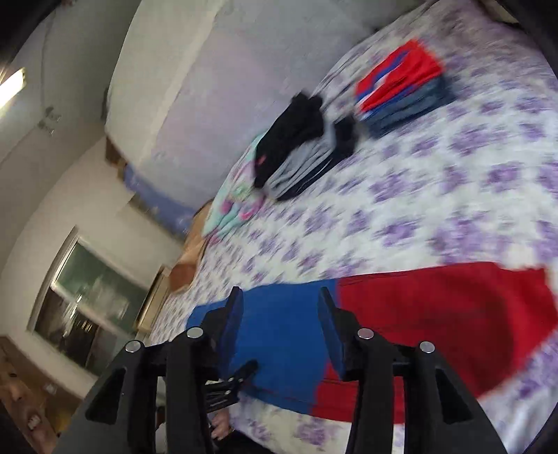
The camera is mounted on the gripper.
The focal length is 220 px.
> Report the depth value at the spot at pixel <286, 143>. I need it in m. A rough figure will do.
0.49 m.
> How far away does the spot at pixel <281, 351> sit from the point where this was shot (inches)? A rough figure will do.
10 in.
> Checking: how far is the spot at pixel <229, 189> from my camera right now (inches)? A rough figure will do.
32 in.
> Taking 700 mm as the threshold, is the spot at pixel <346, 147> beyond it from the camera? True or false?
False.
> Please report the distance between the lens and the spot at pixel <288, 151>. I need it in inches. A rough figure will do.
20 in.
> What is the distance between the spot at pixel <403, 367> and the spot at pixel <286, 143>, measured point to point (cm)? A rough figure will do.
51 cm.
